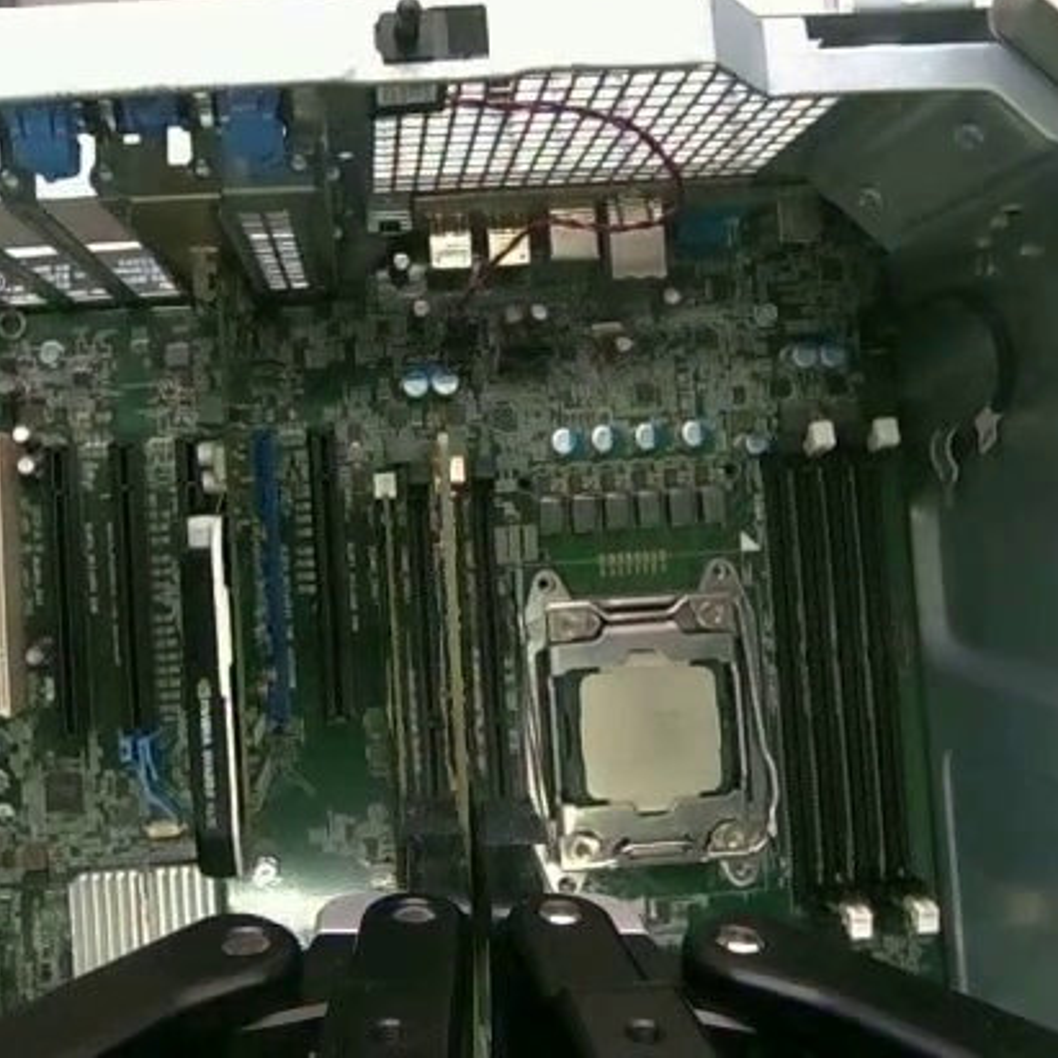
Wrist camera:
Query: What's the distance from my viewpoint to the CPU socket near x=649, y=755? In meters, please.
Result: 0.314 m
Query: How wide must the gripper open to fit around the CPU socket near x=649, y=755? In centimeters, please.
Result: 7.4 cm
